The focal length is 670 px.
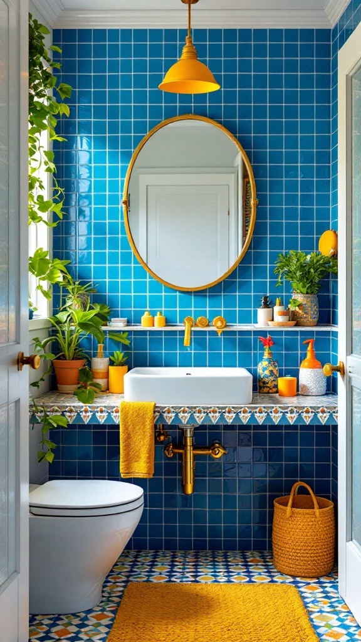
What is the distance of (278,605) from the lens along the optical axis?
8.96ft

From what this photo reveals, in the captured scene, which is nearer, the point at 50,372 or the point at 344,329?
the point at 344,329

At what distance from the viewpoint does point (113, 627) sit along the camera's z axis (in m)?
2.55

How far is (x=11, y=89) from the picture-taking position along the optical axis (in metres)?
2.08

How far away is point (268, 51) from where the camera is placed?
135 inches

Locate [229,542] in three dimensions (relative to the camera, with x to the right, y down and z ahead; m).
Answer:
(0.25, 1.14, 3.43)

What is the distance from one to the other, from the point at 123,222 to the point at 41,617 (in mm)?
1894

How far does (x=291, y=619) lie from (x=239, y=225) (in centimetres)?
184

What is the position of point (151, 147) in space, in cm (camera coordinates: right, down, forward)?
(-15, -89, 341)

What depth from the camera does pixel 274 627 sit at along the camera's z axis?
8.34ft

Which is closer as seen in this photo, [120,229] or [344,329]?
[344,329]

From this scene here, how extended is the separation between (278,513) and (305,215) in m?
1.49

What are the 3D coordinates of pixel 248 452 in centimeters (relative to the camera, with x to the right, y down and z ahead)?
(35, 68, 343)

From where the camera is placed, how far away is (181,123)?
134 inches

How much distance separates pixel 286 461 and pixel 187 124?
5.89 feet

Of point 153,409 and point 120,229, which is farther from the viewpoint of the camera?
point 120,229

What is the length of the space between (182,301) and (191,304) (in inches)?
1.9

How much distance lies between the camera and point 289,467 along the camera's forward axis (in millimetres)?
3439

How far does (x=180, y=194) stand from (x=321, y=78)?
0.94 meters

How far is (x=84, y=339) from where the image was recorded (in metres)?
3.49

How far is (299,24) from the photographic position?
3.40 m
